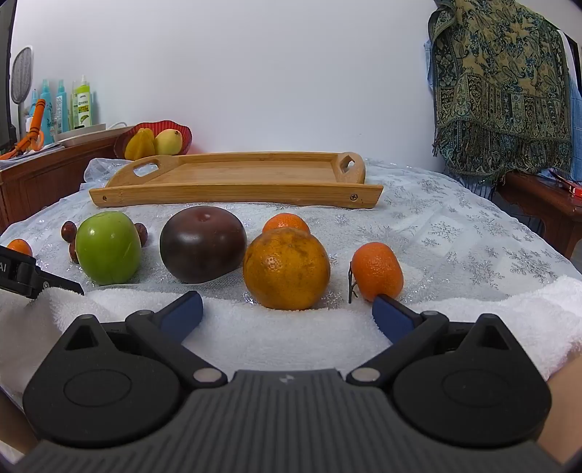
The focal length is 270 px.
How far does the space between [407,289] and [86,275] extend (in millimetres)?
255

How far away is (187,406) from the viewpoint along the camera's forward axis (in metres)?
0.044

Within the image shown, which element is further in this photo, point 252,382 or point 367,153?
point 367,153

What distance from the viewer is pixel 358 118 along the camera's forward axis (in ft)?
2.329

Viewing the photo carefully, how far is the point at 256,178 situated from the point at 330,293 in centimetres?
25.2

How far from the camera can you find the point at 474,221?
0.275m

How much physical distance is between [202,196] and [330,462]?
29.3cm

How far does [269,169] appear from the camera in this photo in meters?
0.445

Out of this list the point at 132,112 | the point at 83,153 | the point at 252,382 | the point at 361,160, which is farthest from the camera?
the point at 132,112

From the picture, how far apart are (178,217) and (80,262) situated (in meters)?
0.092

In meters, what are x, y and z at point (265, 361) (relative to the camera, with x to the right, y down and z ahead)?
(-0.010, 0.057, 0.111)

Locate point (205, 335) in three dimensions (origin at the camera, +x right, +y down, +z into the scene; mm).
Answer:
(-41, 51, 123)

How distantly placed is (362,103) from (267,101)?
0.272 metres

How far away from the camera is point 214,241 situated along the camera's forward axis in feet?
0.565

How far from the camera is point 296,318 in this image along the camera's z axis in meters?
0.140

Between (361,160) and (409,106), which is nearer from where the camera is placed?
(361,160)

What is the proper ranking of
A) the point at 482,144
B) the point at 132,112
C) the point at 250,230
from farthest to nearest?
the point at 132,112 → the point at 482,144 → the point at 250,230

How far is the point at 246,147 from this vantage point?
0.773 m

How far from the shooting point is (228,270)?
0.603 feet

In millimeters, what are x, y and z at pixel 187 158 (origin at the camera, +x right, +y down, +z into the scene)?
(-211, -155, 527)

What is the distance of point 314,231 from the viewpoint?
244mm

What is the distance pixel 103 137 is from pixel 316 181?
2.001 ft

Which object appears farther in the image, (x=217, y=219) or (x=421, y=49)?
(x=421, y=49)
